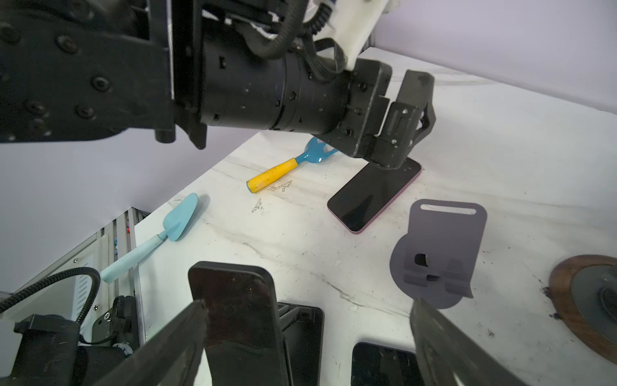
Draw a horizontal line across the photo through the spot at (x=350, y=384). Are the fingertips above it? Yes.
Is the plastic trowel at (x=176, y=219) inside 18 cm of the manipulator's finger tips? No.
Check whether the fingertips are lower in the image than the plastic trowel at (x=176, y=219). Yes.
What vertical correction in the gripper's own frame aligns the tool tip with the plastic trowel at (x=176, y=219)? Down: 15.0 cm.
